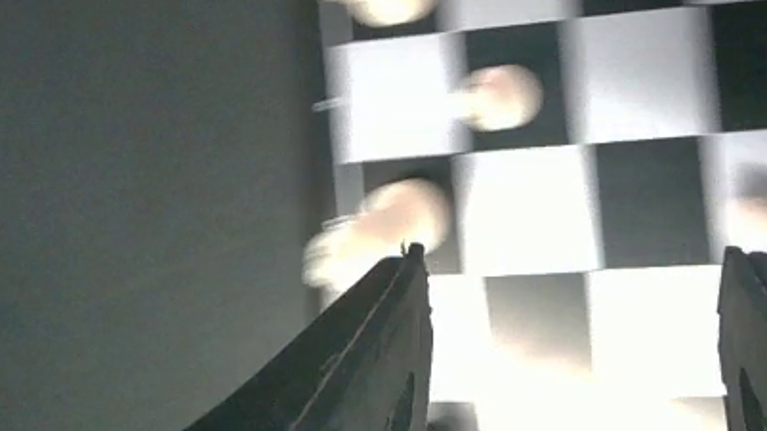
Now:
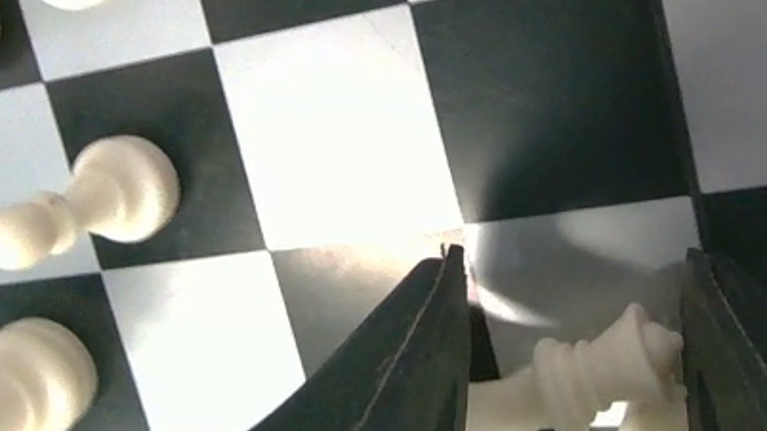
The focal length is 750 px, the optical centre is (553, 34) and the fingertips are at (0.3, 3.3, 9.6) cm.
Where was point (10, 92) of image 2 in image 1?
[438, 35]
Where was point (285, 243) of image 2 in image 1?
[602, 139]
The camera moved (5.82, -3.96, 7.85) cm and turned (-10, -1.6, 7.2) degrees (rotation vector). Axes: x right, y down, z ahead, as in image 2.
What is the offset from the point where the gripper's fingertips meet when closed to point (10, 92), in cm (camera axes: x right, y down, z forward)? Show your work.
Match in image 1: (438, 35)
Lens distortion: small
Corrected for the turn = (438, 35) rotated by (10, 1.6, -7.2) degrees = (451, -83)
Disparity in x = 451 - 10 = 441 px
Pixels from centre = 451 - 553 = -102 px
Depth = (focal length * move right - pixels from centre * move ahead) / disparity = (750 * 5.82 - (-102) * 7.85) / 441 = (4365 - (-800.7)) / 441 = 5165.7 / 441 = 11.7 cm
Right of the camera = (x - centre x) * depth / focal length = (10 - 553) * 11.7 / 750 = -8.5 cm
Down from the camera = (y - centre y) * depth / focal length = (92 - 34) * 11.7 / 750 = 0.9 cm
Offset = (right, down, depth) - fingertips = (-8.5, 0.9, 11.7) - (0.3, 3.3, 9.6) = (-8.8, -2.4, 2.1) cm
Is that point where the fingertips would close? no
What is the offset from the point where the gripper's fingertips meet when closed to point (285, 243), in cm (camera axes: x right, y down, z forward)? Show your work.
Match in image 1: (602, 139)
Lens distortion: small
Corrected for the turn = (602, 139) rotated by (10, 1.6, -7.2) degrees = (627, 0)
Disparity in x = 627 - 285 = 342 px
Pixels from centre = 627 - 553 = 74 px
Depth = (focal length * move right - pixels from centre * move ahead) / disparity = (750 * 5.82 - 74 * 7.85) / 342 = (4365 - 580.9) / 342 = 3784.1 / 342 = 11.1 cm
Right of the camera = (x - centre x) * depth / focal length = (285 - 553) * 11.1 / 750 = -4.0 cm
Down from the camera = (y - centre y) * depth / focal length = (243 - 34) * 11.1 / 750 = 3.1 cm
Offset = (right, down, depth) - fingertips = (-4.0, 3.1, 11.1) - (0.3, 3.3, 9.6) = (-4.3, -0.2, 1.5) cm
Is that point where the fingertips would close? maybe
